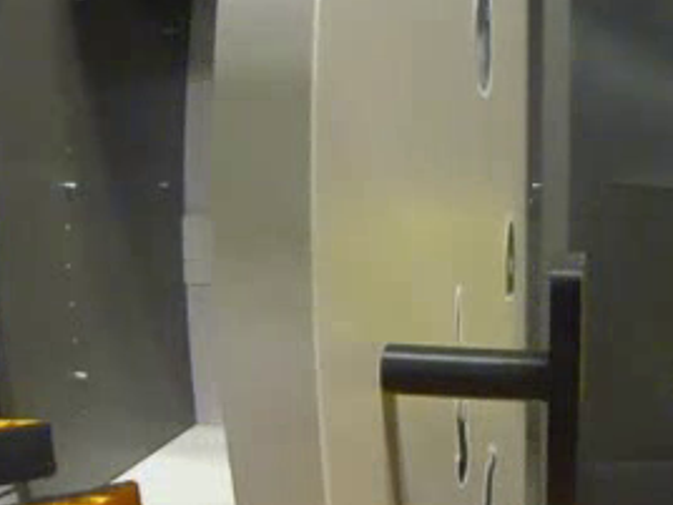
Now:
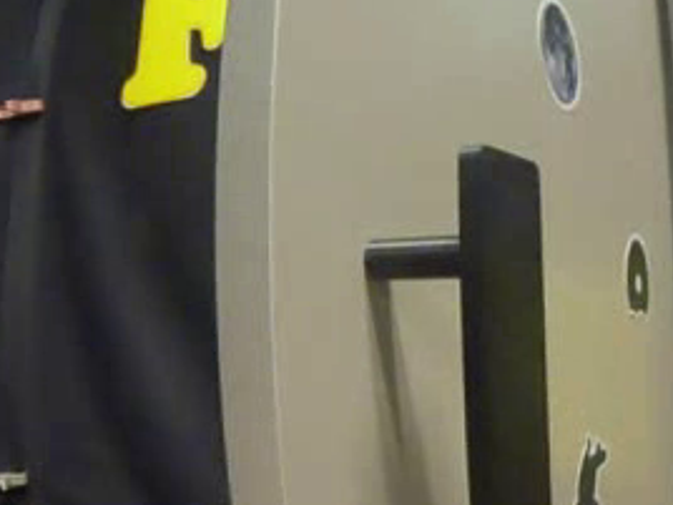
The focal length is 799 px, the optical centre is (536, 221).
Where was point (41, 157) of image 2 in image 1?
out of view
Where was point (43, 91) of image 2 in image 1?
out of view
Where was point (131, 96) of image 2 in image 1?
out of view
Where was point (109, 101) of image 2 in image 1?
out of view
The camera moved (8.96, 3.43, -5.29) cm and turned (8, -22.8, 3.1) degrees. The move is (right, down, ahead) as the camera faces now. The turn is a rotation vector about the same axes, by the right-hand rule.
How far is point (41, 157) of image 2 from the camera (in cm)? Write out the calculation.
Match in image 1: out of view, so can't triangulate
Depth by eye ≈ 123.5 cm
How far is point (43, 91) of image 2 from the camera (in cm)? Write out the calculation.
Match in image 1: out of view, so can't triangulate
Depth by eye ≈ 128.9 cm
